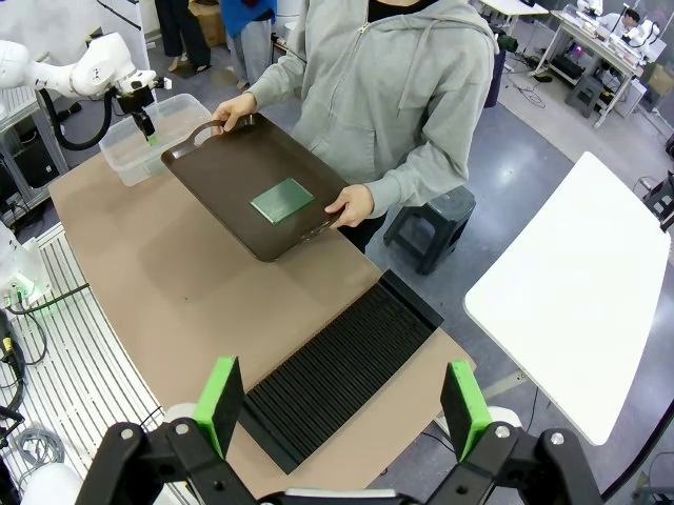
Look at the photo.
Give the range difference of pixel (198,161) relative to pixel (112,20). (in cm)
about -87.4 centimeters
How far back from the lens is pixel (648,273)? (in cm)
about 109.2 centimeters
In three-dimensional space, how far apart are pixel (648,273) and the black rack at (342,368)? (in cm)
about 122.0 centimeters
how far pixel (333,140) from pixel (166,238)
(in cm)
about 48.2 centimeters
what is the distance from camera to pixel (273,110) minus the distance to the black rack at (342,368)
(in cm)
about 171.9 centimeters
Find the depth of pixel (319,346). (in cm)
about 79.5 centimeters
